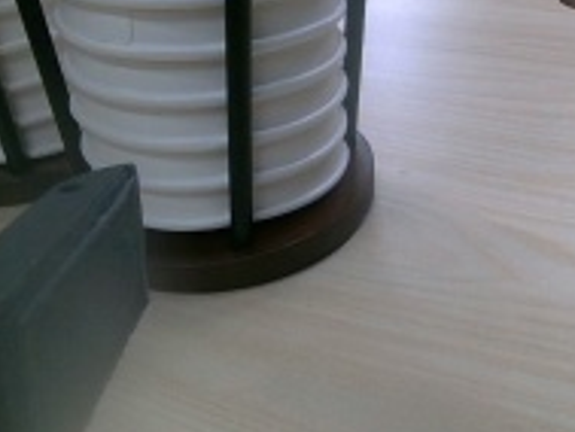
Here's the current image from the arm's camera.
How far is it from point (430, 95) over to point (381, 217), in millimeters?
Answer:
98
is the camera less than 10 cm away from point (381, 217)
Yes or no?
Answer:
no
